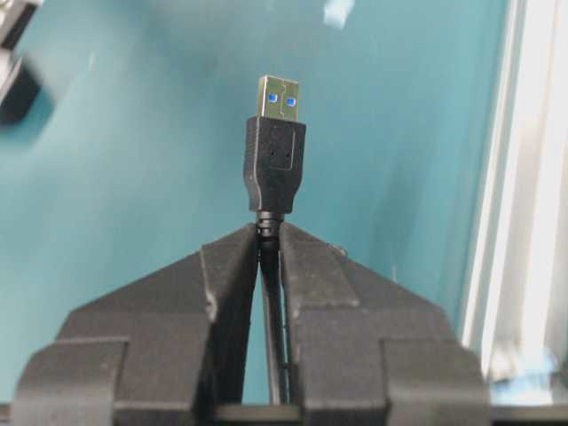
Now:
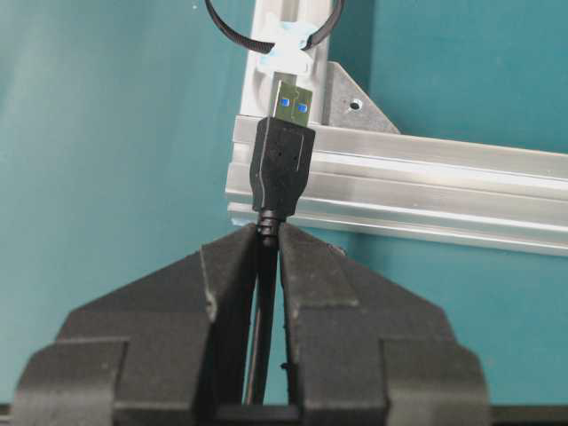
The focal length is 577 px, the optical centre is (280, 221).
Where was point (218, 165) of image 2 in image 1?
out of view
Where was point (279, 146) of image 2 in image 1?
moved
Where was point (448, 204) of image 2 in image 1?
out of view
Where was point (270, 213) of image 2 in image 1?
moved
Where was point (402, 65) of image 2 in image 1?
out of view
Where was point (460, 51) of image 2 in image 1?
out of view
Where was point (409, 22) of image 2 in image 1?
out of view
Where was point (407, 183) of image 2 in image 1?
out of view
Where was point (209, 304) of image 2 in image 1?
on the gripper
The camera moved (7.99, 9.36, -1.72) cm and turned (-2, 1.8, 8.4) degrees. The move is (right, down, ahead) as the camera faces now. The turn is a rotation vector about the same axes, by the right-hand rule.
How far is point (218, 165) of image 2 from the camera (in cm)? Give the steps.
Same point in image 1: out of view, so can't triangulate
Estimated depth ≈ 22.6 cm
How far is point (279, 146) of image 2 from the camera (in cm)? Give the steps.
Same point in image 1: it moved, so can't triangulate
Estimated depth ≈ 15.9 cm
